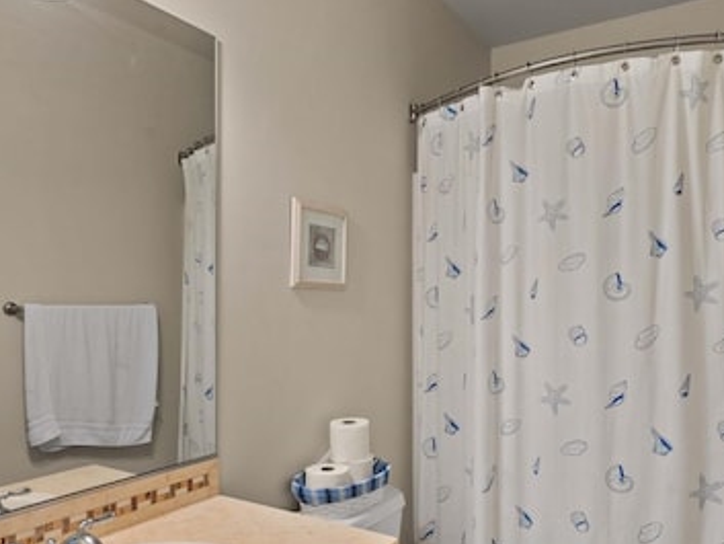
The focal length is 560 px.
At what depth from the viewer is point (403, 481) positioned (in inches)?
85.3

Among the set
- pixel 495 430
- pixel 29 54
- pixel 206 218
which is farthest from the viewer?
pixel 495 430

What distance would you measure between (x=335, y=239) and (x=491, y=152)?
2.12 feet

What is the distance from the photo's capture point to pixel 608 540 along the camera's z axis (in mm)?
1677

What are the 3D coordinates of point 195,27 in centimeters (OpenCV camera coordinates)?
(-40, -60, 147)

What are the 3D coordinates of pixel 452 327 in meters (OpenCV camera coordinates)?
(0.35, 0.21, 2.11)

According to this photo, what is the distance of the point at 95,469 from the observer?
121cm

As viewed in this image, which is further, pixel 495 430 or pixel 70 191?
pixel 495 430

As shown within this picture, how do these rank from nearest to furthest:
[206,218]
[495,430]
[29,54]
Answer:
[29,54] → [206,218] → [495,430]

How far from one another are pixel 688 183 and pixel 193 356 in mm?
1491

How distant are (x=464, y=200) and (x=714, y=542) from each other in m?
1.36

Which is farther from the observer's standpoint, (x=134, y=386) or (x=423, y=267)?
(x=423, y=267)

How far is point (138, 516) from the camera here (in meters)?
1.25

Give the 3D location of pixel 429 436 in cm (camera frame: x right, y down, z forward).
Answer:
(27, 64, 214)

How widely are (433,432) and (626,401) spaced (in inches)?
29.4

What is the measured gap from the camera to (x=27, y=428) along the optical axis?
3.70 ft

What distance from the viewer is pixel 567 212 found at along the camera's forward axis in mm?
1819

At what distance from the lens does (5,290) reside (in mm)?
1113

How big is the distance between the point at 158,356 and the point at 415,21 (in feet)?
5.65

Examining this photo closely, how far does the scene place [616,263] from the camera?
1.72 meters

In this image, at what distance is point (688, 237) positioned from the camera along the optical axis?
163cm

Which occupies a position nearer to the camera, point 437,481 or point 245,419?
point 245,419

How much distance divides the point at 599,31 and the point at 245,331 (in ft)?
7.43
